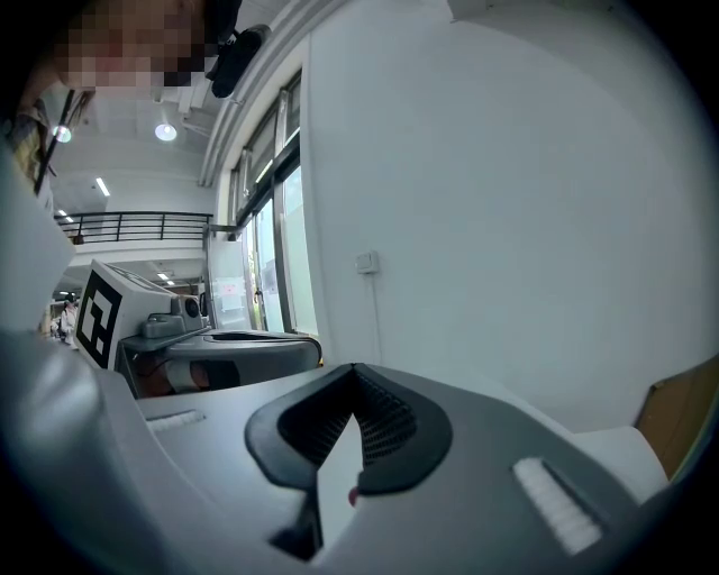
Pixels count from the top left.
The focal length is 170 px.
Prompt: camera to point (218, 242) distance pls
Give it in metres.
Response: 2.557 m

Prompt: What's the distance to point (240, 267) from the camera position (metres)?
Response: 2.777 m

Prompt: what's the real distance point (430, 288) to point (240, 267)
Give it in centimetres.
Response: 328.5 cm

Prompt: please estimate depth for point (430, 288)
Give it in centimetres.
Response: 54.2 cm

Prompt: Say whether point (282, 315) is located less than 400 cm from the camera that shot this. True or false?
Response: true

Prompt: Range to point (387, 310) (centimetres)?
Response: 65.2 cm

